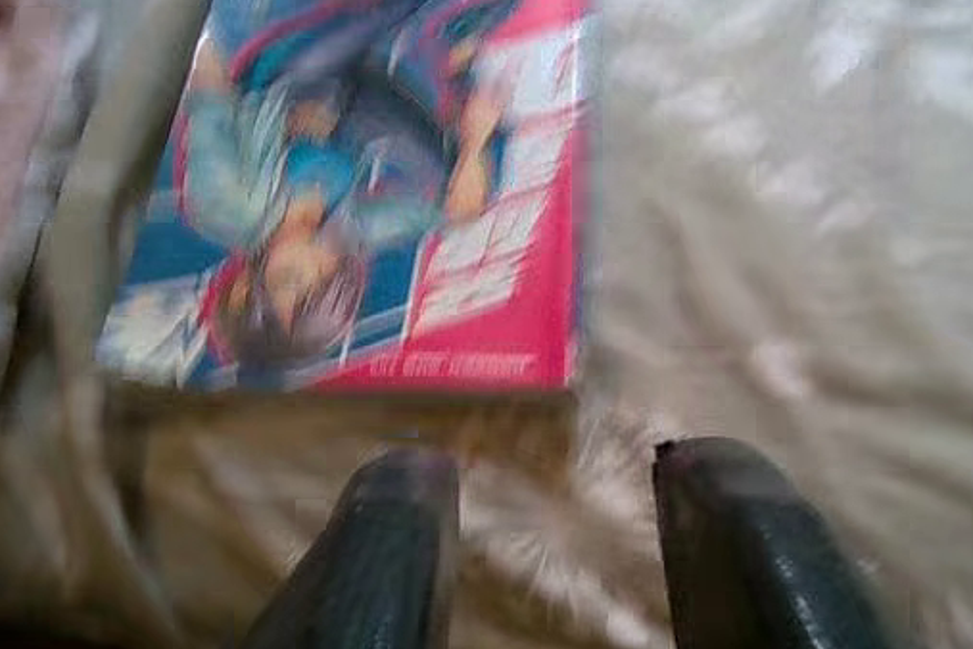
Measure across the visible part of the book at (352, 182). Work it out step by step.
Actual size ≈ 14.8 cm
Endpoints: (153, 181), (581, 184)
Size in pixels = √((581 − 153)² + (184 − 181)²) = 428 px
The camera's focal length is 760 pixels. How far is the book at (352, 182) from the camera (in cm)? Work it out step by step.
Depth = focal length × actual size / size in pixels = 760 × 14.8 / 428 = 26.3 cm
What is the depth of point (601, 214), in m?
0.26
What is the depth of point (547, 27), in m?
0.29
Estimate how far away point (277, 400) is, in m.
0.24
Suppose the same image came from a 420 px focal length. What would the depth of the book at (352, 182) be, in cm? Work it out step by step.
Depth = focal length × actual size / size in pixels = 420 × 14.8 / 428 = 14.5 cm
